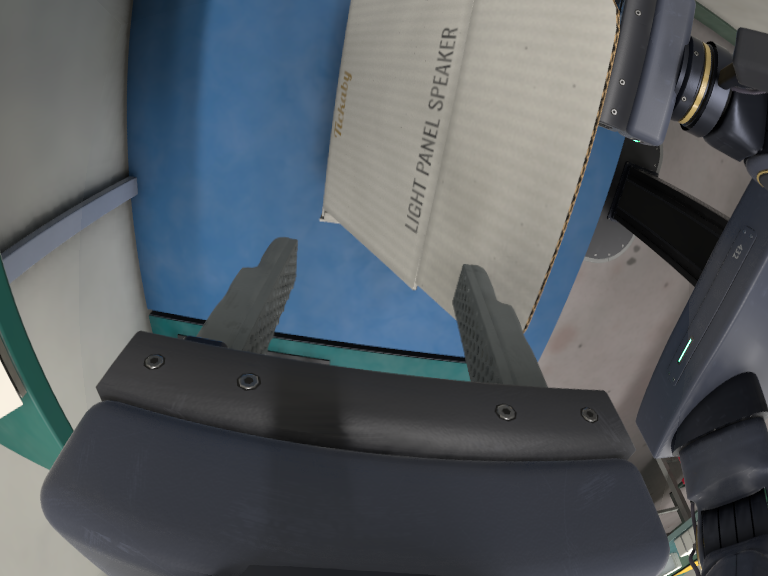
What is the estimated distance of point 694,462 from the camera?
1.152 feet

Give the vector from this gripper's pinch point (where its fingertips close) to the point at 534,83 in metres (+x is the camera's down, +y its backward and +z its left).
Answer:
(-0.077, 0.027, -0.064)

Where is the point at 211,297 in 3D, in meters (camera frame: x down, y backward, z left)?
(0.013, -0.500, 0.238)

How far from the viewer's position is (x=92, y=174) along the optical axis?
339 millimetres

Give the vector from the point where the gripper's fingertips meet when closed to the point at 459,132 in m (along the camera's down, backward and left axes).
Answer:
(-0.070, -0.016, -0.040)

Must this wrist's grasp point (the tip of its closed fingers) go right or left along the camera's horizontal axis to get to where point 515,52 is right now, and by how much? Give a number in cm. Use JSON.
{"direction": "right", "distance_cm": 5.9}

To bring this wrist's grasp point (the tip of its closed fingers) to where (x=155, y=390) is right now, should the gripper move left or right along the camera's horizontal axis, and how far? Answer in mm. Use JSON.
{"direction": "left", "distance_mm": 40}

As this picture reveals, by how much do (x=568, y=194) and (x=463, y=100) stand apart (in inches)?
2.93

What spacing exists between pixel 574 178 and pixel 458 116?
0.073 m

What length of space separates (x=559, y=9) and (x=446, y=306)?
0.516ft

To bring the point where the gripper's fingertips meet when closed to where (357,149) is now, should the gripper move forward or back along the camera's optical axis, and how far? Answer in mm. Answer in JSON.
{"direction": "forward", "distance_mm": 102}

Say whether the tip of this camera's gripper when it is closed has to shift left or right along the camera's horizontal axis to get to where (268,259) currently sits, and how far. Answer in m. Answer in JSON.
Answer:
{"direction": "left", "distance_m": 0.039}

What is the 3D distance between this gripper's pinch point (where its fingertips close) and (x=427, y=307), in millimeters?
346

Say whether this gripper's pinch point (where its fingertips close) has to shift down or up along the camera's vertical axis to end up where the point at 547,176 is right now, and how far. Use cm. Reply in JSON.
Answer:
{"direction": "up", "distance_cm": 3.8}

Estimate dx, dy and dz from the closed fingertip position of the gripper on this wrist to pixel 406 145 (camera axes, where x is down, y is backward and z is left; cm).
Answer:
(-7.6, -5.4, -1.6)

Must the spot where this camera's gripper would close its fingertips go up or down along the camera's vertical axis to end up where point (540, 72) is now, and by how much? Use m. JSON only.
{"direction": "up", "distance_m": 0.081}

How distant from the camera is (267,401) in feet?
0.216

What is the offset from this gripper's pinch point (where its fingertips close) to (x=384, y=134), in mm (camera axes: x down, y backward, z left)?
(-91, -71, -3)

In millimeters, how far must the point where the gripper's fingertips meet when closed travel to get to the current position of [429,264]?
61

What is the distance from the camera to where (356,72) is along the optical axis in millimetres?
251
